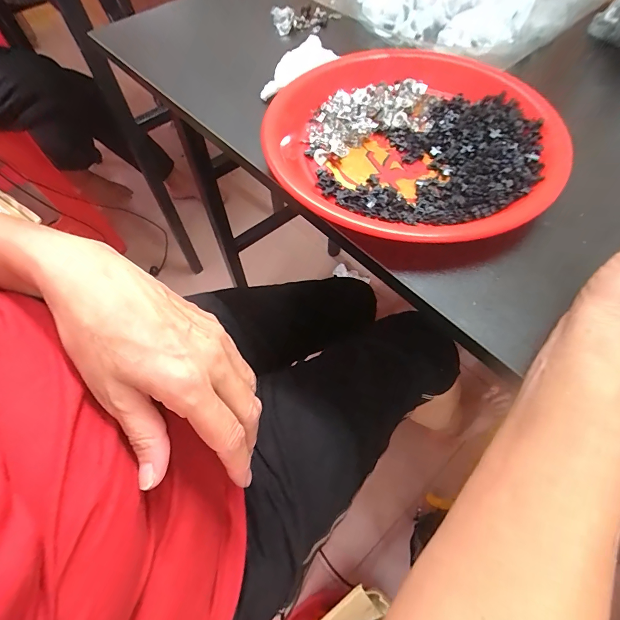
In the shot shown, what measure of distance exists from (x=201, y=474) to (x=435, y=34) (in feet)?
1.545

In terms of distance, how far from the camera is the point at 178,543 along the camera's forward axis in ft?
0.745

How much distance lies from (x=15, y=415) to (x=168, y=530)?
112 millimetres

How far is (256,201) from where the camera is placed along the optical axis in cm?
129.7

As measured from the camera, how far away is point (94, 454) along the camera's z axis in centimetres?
19.0

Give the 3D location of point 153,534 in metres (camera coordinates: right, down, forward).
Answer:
(-0.093, 0.133, 0.214)

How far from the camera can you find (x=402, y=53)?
0.346m

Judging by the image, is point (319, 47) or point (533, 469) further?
point (319, 47)

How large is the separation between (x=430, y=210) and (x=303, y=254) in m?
0.960

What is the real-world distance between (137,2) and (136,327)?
1367mm

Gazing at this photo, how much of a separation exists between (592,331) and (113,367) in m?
0.234

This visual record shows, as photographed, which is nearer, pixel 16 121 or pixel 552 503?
pixel 552 503

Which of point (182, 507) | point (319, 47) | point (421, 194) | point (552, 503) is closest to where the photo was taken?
point (552, 503)

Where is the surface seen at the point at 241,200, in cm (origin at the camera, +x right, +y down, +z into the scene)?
(-25.5, -40.4, 133.9)

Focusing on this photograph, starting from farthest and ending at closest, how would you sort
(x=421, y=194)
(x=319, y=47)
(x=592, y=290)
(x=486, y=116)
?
(x=319, y=47)
(x=486, y=116)
(x=421, y=194)
(x=592, y=290)

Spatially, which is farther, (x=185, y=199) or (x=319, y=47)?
(x=185, y=199)

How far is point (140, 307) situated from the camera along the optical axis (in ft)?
0.640

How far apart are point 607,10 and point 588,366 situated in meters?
0.443

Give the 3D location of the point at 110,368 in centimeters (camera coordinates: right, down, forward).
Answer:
(-10.2, 3.0, 18.5)

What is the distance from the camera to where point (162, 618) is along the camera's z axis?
21.2 cm

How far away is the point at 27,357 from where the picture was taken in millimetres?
197

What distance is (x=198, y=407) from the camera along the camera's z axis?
19.0 centimetres

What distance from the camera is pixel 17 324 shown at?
211 mm
